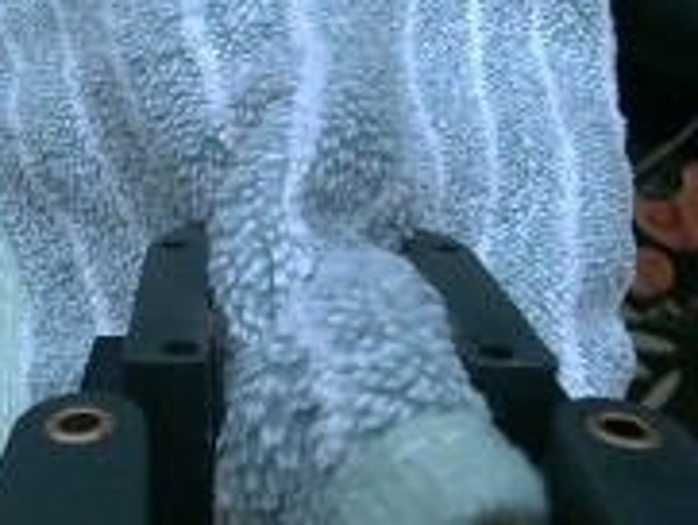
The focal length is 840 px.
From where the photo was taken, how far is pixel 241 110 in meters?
0.107

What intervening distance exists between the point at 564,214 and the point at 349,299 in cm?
7.1

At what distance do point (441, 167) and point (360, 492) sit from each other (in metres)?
0.079

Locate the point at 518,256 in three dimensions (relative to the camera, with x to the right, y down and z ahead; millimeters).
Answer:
(25, -1, 133)

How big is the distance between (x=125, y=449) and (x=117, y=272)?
0.179ft

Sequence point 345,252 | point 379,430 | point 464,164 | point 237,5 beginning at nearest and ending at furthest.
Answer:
point 379,430 < point 345,252 < point 237,5 < point 464,164

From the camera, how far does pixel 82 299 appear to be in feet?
0.376

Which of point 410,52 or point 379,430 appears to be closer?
point 379,430

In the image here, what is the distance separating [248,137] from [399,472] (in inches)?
1.96

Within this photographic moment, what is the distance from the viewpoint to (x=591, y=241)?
0.465 ft

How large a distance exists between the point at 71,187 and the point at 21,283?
17 millimetres

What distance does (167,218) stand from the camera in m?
0.115

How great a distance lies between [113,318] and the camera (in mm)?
113

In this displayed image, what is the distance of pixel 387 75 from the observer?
0.396 ft

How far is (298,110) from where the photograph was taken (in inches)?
4.02

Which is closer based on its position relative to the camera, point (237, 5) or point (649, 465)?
point (649, 465)

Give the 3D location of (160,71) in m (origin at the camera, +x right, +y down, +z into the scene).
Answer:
(-0.027, -0.027, 0.116)

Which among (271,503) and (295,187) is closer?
(271,503)

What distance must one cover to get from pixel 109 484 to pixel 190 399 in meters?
0.016

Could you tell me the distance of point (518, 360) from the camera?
83 mm

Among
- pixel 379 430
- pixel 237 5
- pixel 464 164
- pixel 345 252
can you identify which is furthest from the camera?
pixel 464 164

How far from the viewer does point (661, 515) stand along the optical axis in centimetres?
6.5

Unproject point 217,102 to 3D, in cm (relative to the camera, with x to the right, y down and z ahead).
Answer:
(-1.8, -2.1, 10.9)
